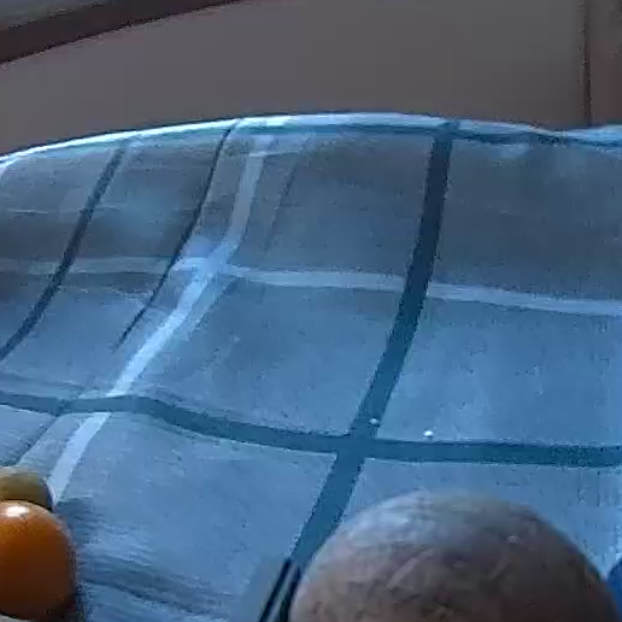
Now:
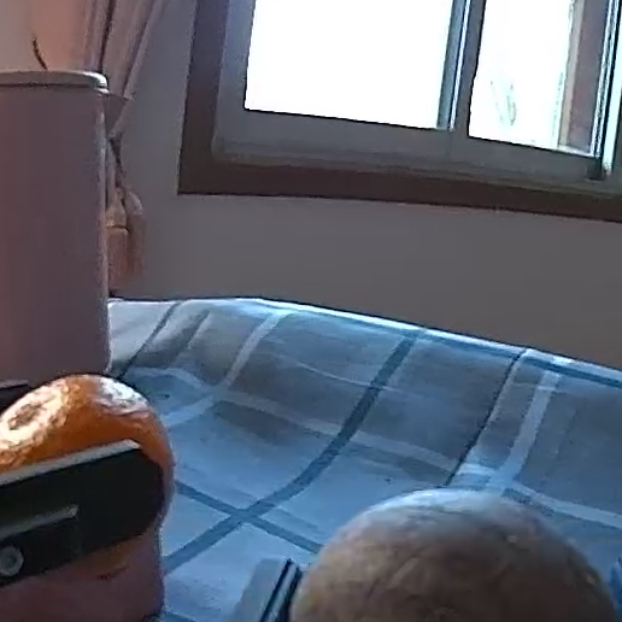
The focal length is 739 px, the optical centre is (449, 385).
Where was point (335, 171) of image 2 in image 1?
[112, 2]
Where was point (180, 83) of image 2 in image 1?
out of view
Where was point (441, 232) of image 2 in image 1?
[240, 28]
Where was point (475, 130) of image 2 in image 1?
out of view
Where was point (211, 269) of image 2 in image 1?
[12, 139]
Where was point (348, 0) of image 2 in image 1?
out of view
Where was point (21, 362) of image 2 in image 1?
out of view
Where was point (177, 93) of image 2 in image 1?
out of view
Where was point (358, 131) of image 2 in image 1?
out of view
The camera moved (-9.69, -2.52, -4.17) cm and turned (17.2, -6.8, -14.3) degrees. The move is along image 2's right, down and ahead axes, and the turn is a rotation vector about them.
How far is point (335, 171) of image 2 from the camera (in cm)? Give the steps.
Same point in image 1: (112, 2)
Lens distortion: too large to triangulate
Estimated depth: about 134.0 cm
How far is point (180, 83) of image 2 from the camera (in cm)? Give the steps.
Same point in image 1: out of view, so can't triangulate
Estimated depth: about 110.3 cm
